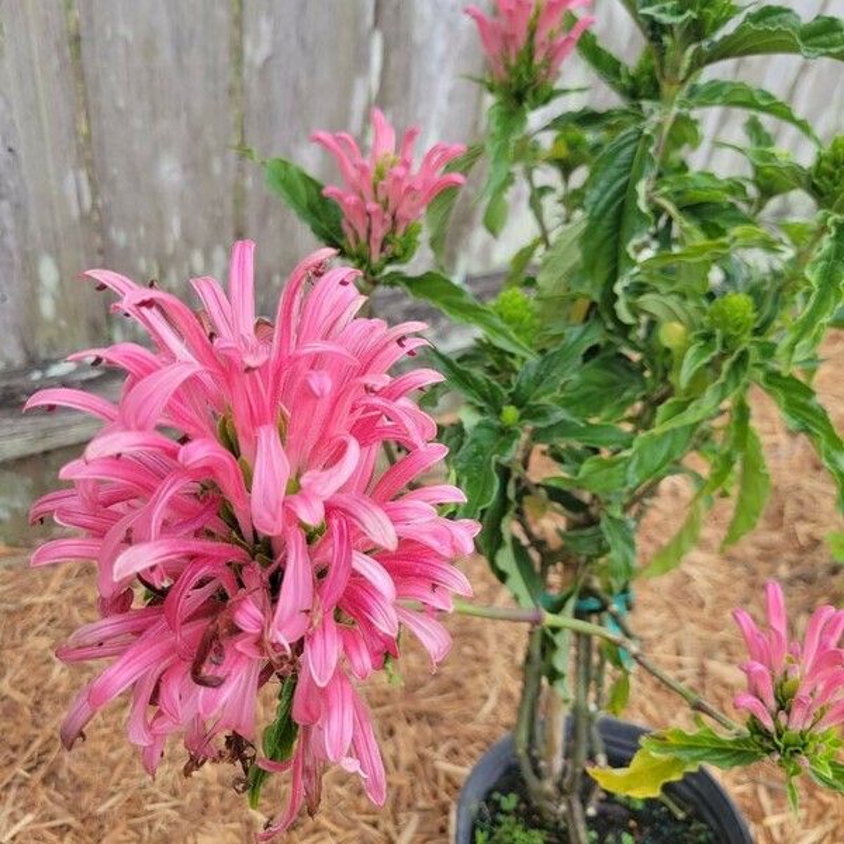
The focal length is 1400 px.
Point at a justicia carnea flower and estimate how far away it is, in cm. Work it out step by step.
Pixel: (255, 521)
Endpoints: (251, 246), (267, 833)
Size in the image = sqrt((267 - 251)**2 + (833 - 246)**2) = 587 px
Real size ~ 18.6 cm
Depth = focal length * real size / size in the image = 1400 * 18.6 / 587 = 44.4 cm
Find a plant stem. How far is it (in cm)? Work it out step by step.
Pixel: (604, 635)
Endpoints: (455, 601), (744, 730)
Size in the image = sqrt((744 - 455)**2 + (730 - 601)**2) = 316 px
Real size ~ 12.2 cm
Depth = focal length * real size / size in the image = 1400 * 12.2 / 316 = 54.1 cm
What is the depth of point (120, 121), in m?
0.74
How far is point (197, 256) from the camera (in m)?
0.82
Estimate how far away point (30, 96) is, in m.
0.70
